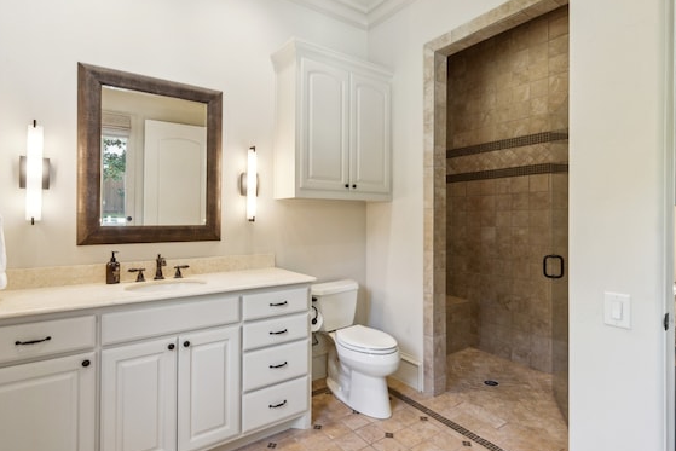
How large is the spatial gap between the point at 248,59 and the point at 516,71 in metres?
2.39

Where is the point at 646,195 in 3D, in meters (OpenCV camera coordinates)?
(1.05, -0.10, 1.30)

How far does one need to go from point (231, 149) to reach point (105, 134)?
0.75 m

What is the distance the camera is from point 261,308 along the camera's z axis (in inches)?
81.5

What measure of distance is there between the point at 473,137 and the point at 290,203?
82.8 inches

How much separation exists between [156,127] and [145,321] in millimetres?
1219

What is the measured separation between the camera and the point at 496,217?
11.9ft

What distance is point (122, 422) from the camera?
167cm

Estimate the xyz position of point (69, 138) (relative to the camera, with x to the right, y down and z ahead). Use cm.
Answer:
(-148, -48, 198)

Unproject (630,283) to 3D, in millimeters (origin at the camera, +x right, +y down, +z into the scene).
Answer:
(1025, 203, 1335)

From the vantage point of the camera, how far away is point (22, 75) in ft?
6.09

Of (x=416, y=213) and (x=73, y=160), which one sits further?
(x=416, y=213)

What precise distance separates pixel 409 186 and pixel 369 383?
146 centimetres

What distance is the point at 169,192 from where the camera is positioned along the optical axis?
2302mm

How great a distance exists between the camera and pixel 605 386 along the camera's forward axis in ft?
4.57

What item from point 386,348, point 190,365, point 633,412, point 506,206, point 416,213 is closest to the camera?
point 633,412

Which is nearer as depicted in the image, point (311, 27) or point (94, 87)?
point (94, 87)

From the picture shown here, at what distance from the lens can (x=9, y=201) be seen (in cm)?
183

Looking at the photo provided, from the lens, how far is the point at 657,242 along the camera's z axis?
1278 mm

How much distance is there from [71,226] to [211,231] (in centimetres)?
77

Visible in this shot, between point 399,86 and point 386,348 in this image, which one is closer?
point 386,348

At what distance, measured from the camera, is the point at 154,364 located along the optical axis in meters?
1.74

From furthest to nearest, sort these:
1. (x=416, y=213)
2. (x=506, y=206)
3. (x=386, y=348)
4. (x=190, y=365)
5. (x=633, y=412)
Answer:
(x=506, y=206)
(x=416, y=213)
(x=386, y=348)
(x=190, y=365)
(x=633, y=412)
